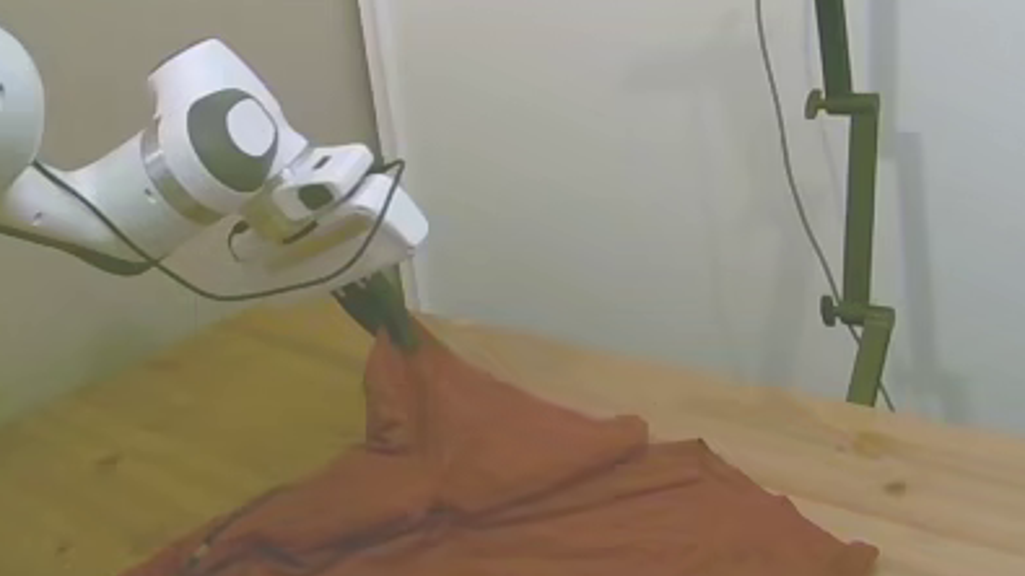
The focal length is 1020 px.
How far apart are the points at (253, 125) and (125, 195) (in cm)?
11.4
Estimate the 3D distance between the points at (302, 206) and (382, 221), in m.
0.072
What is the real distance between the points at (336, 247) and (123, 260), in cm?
18.8
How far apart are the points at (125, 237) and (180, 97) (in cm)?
12.1
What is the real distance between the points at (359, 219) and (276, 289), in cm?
14.3
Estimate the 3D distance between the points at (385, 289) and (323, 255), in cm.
7.1
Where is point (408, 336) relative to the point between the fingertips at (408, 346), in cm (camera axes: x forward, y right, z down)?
-0.8, 0.0, -1.1
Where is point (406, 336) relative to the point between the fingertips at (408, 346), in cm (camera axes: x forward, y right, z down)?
-1.1, -0.2, -1.2
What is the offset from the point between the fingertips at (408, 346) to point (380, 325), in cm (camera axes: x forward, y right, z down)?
-1.8, -2.7, -2.3
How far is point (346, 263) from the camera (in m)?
0.933
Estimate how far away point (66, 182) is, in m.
0.803
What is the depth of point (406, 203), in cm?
90.6
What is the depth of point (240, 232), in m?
0.985
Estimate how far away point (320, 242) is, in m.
0.936
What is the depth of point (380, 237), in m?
0.900
